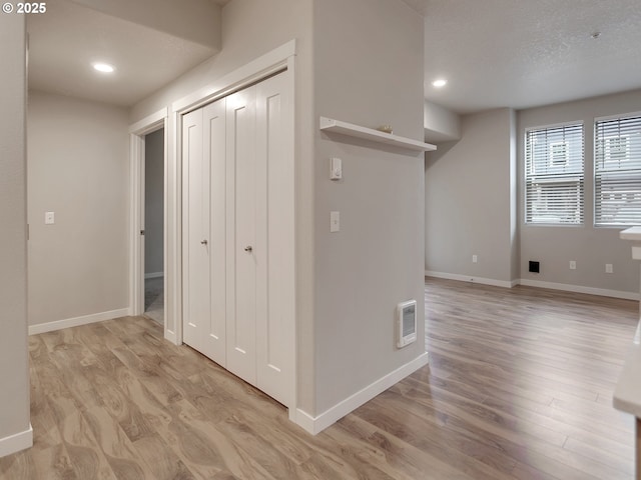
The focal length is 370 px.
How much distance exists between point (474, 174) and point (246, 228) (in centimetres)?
449

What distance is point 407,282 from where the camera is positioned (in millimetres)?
2568

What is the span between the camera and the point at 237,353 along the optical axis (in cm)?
256

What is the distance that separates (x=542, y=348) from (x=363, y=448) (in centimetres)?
209

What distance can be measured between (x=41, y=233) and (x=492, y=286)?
225 inches

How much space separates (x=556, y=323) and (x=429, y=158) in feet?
11.3

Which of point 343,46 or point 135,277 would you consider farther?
point 135,277

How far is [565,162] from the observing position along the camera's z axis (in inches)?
203

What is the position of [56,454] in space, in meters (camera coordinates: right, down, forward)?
(-1.27, 1.04, 1.77)

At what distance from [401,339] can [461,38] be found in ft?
8.34

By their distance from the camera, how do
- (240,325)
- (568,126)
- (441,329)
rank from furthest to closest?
1. (568,126)
2. (441,329)
3. (240,325)

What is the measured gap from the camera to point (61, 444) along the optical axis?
1.84 m

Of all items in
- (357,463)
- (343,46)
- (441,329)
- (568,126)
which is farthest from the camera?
(568,126)

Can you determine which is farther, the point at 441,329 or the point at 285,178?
the point at 441,329

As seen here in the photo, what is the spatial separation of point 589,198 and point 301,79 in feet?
15.8

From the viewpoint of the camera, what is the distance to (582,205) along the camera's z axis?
5051mm

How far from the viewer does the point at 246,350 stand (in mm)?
2471

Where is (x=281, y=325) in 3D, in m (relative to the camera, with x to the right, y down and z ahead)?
(-0.23, 0.50, 2.15)

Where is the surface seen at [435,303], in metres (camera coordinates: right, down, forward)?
(1.43, 0.79, 4.57)

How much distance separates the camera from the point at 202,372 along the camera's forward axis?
2.67 metres

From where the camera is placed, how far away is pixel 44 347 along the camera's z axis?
3.15 meters

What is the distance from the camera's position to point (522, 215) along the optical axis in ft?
18.3

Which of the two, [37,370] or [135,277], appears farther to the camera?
[135,277]
